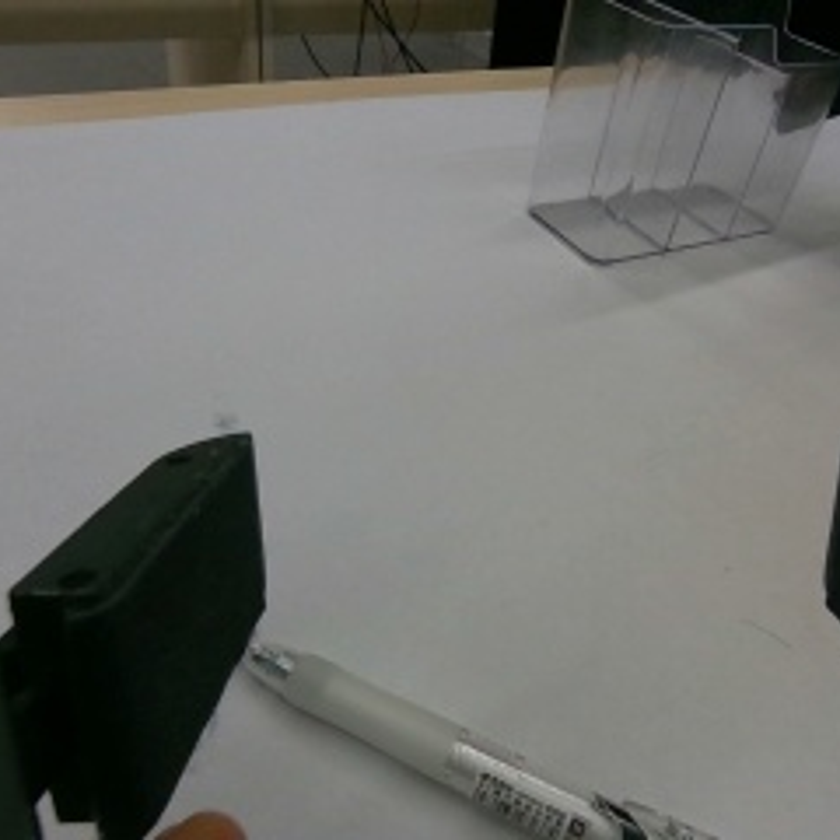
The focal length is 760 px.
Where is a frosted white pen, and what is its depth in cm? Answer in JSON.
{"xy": [484, 771], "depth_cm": 15.6}
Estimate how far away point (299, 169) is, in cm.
37.1
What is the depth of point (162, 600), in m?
0.072
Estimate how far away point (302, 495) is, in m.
0.214
